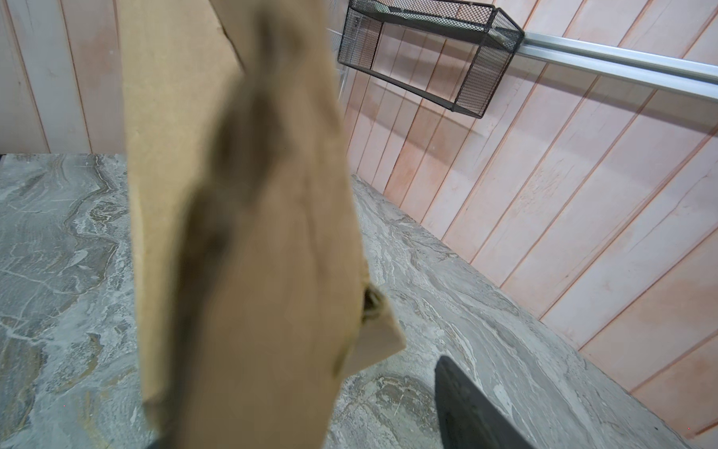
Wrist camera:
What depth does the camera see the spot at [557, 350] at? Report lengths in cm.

47.0 cm

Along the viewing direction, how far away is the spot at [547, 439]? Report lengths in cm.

33.8 cm

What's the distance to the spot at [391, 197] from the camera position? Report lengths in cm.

73.5 cm

